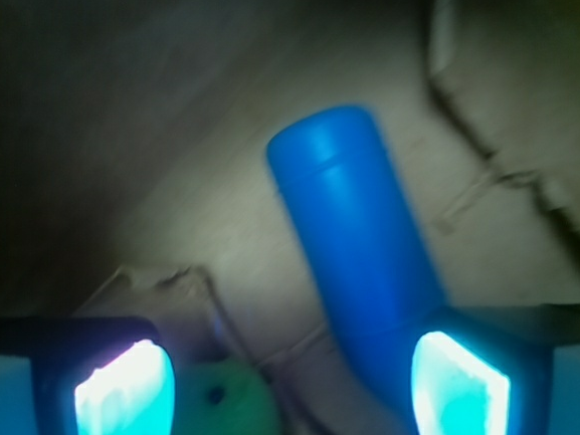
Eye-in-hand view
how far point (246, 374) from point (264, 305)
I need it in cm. ~2.8cm
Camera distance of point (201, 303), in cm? ~10.4cm
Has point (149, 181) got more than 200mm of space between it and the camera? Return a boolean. false
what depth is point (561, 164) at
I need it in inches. ~4.2in
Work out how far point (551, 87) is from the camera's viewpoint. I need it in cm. ~10.9cm
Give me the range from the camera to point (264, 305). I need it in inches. ~4.2in
